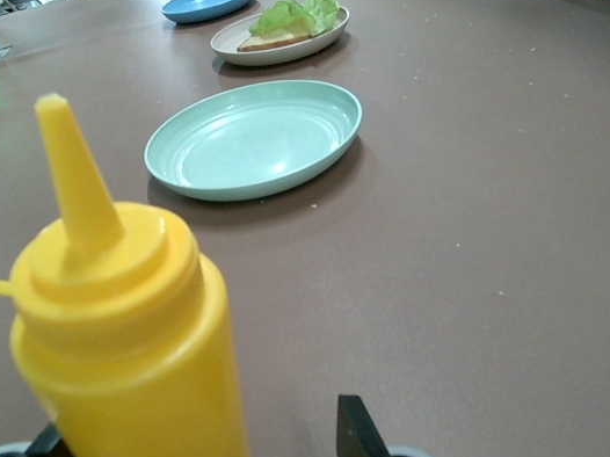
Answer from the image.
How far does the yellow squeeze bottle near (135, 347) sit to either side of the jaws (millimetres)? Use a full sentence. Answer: Compared with the fingertips, the yellow squeeze bottle near (135, 347) sits off to the side by 12 millimetres left.
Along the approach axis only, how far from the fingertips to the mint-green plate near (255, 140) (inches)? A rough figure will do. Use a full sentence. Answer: To be level with the mint-green plate near (255, 140), the gripper must still advance 11 inches.
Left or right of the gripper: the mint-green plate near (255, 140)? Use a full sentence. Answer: The lateral correction needed for the mint-green plate near (255, 140) is to the right.
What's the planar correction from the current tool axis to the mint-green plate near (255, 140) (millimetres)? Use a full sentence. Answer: To line the gripper up with the mint-green plate near (255, 140) in its own frame, it should move 17 millimetres right and 126 millimetres up.
